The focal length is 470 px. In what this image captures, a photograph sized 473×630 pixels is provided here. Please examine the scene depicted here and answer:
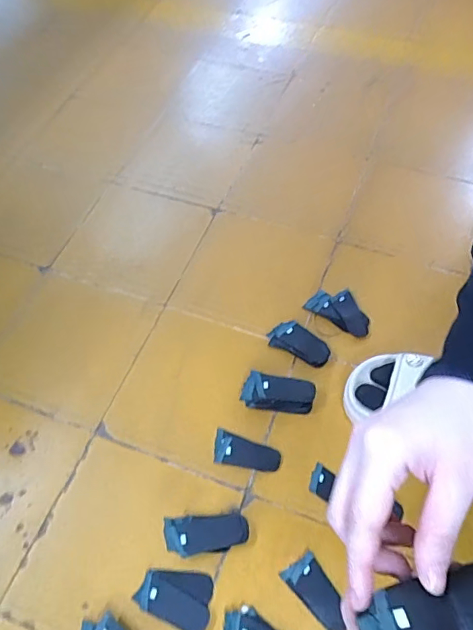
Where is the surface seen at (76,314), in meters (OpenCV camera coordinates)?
(-0.226, -0.001, 0.663)

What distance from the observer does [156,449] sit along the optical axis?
55.7 centimetres

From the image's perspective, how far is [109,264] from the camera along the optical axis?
720 millimetres

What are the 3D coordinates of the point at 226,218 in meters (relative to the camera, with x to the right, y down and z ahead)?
(-0.016, -0.153, 0.748)

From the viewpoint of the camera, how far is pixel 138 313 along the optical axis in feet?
2.190

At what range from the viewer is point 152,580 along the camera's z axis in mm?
478

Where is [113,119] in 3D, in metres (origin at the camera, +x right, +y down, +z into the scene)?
(-0.238, -0.380, 0.923)

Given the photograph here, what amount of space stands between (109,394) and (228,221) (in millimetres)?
325

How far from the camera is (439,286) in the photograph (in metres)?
0.672

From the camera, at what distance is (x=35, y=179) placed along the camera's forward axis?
0.832 meters

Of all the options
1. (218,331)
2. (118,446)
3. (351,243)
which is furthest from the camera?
(351,243)

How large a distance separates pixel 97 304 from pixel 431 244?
1.655 feet

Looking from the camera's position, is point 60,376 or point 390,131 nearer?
point 60,376

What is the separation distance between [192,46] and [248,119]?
0.910 feet

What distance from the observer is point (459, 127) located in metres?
0.836

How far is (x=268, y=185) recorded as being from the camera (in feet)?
2.579

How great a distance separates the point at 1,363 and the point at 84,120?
52.3 centimetres

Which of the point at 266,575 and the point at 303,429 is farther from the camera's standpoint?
the point at 303,429

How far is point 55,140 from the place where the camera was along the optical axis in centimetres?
85.1

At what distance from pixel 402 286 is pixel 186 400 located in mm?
348

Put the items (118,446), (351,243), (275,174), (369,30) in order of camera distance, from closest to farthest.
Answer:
(118,446), (351,243), (275,174), (369,30)

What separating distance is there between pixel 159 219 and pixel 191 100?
12.01 inches

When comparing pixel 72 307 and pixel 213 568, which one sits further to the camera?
pixel 72 307
